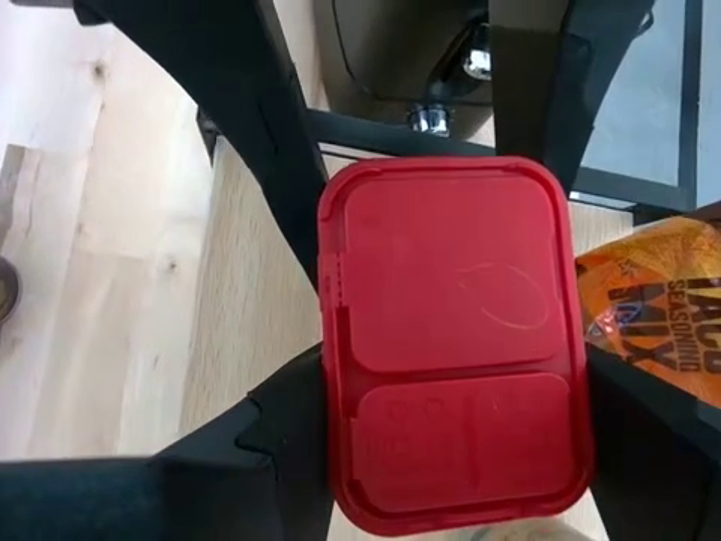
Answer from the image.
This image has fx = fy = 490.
1. Estimate, in the real 3D scene, the distance from the surface at [609, 385] to the surface at [280, 117].
A: 1.8 cm B: 3.7 cm C: 7.6 cm D: 0.9 cm
C
2. Distance from camera to the surface at [645, 271] minus distance to the surface at [503, 478]: what is it?
A: 8.6 cm B: 13.9 cm
A
3. How much further from the lens than the surface at [594, 275] is the surface at [32, 48]?
A: 52.1 cm B: 13.9 cm C: 26.9 cm
B
4. What's the camera's distance to the surface at [51, 442]?
A: 48.6 cm B: 30.3 cm
B
5. How far back from the lens is the surface at [609, 385]?
A: 8.0 cm B: 14.3 cm
A
6. How far away from the viewer does the surface at [280, 117] sit?
A: 6.5 cm B: 18.2 cm C: 9.1 cm D: 12.9 cm
C
